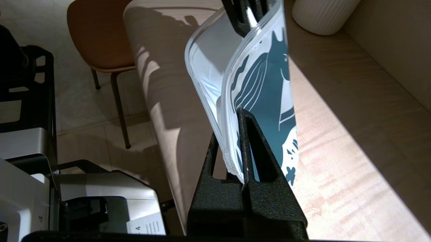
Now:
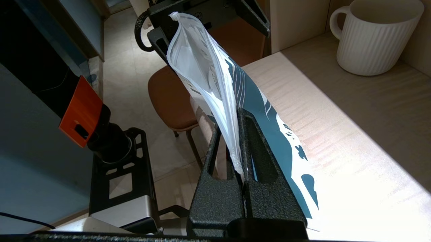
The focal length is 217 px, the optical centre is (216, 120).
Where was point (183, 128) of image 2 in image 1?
[107, 69]
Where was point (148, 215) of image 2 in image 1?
[40, 151]
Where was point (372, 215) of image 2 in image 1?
[305, 152]
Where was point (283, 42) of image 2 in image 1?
out of view
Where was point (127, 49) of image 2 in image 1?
out of view
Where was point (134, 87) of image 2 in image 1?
[48, 20]
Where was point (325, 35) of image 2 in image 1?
out of view
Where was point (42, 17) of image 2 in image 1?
out of view
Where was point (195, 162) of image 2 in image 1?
[115, 119]
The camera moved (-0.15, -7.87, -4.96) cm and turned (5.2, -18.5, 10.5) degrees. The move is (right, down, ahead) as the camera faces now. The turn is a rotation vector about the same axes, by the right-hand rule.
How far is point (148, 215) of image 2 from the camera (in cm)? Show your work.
In image 1: (40, 151)
Lens distortion: small
With the camera's turn undone = (40, 151) rotated by (-5.2, 18.5, -10.5) degrees = (141, 186)
Shift in y = 186 - 215 = -29 px
Pixels from centre = 186 - 120 = 66 px
Depth = (focal length * move down - pixels from centre * move ahead) / shift = (217 * (-7.87) - 66 * (-4.96)) / (-29) = (-1707.79 - (-327.36)) / (-29) = -1380.43 / (-29) = 47.6 cm
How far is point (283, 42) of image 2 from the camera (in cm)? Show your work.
In image 1: out of view, so can't triangulate
Estimated depth: about 44.3 cm
